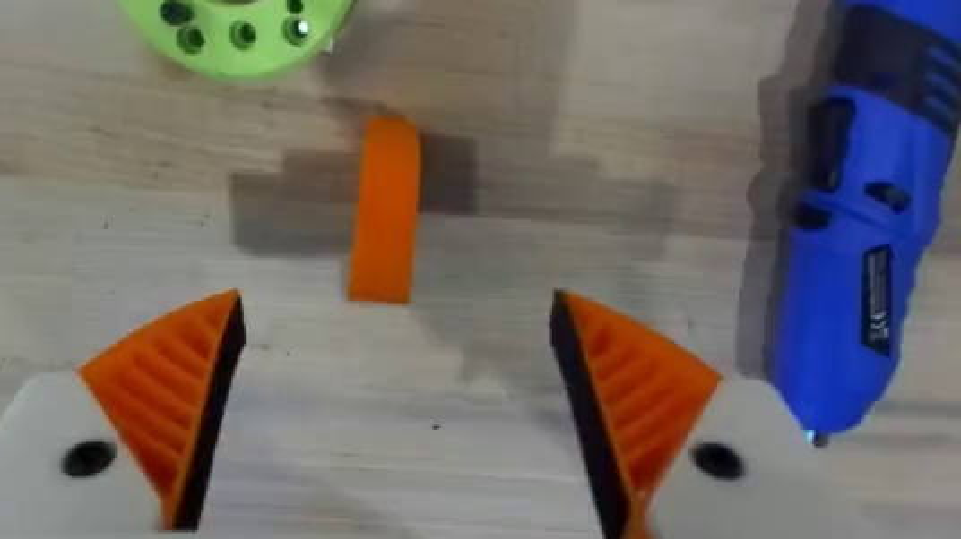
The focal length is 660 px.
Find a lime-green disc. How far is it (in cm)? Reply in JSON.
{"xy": [233, 40], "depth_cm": 23.6}
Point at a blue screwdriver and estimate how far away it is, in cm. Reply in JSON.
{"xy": [886, 113], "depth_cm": 23.1}
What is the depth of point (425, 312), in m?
0.31
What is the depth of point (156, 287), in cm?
29.9
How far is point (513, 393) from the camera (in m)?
0.33
